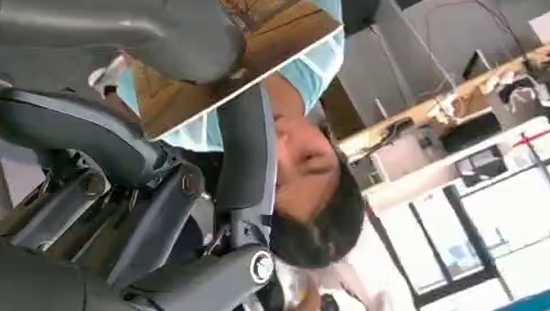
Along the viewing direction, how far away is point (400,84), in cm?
293.6 cm
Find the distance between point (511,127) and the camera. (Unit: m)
2.719 m
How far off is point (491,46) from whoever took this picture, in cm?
269.6 cm
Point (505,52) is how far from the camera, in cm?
266.9 cm
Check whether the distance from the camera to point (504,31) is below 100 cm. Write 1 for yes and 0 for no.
0
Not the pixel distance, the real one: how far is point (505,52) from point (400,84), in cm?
56.8 cm
